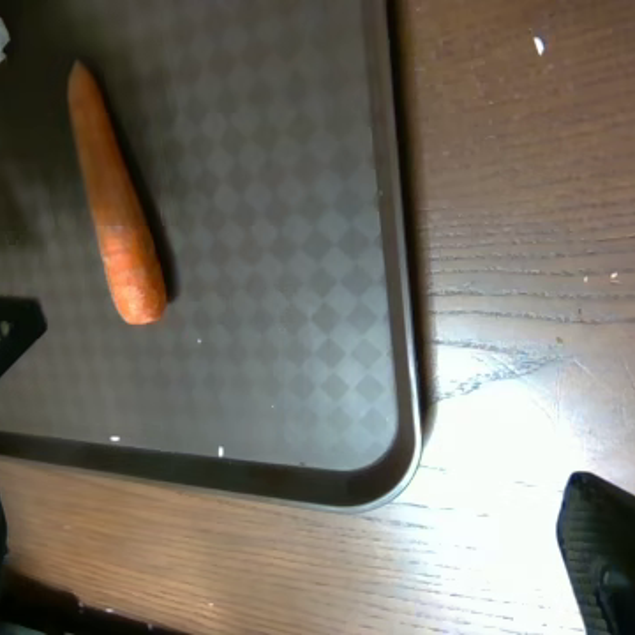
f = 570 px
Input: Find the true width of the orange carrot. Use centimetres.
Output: 2.3
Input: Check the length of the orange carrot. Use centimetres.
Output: 13.7
